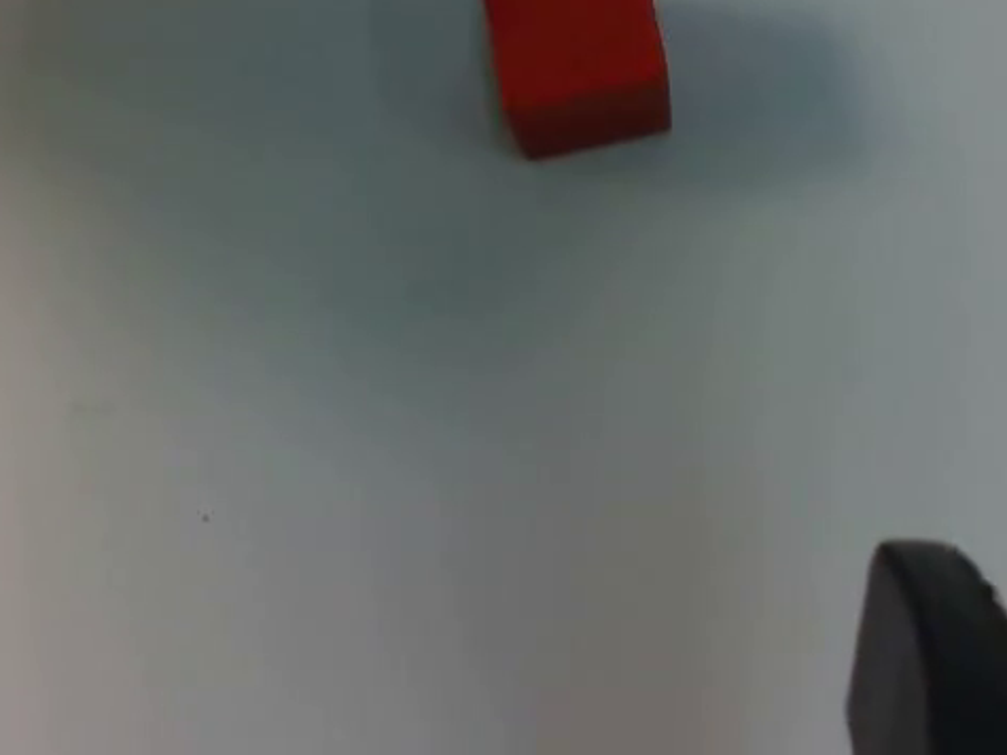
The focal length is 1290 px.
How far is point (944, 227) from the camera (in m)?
0.396
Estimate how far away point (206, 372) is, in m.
0.419
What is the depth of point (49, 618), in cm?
40.5
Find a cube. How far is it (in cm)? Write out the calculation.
Location: (579, 64)
Edge pixels: (494, 64), (658, 27)
Size in pixels = sqrt((658 - 494)^2 + (64 - 27)^2) = 168 px
Real size: about 4.9 cm
Depth = focal length * real size / size in pixels = 1290 * 4.9 / 168 = 37.6 cm
